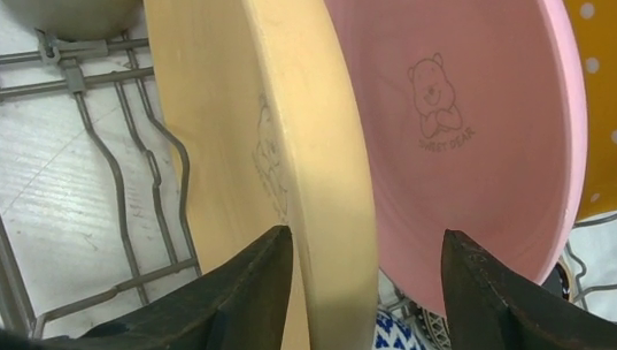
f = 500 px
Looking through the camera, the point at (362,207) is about 10.1cm away.
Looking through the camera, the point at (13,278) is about 24.2cm away.
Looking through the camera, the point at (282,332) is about 13.3cm away.
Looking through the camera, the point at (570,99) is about 13.2cm away.
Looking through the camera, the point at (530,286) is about 9.2cm away.
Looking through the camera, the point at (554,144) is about 14.4cm away.
